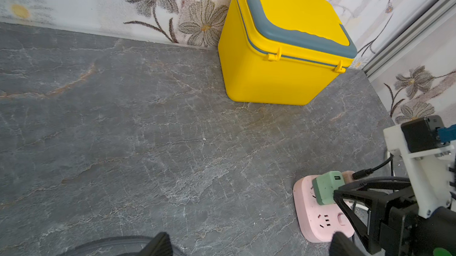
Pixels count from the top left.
fingertip-to-pink rounded power strip distance (cm):
26.8
the green adapter lateral displacement from the jaws (cm; positive means right):
12.5
the yellow box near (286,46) left-right relation to gripper:
right
estimated depth of the green adapter (cm):
31.5
the yellow box forward separation from the gripper tips along the gripper's axis (cm):
25.5
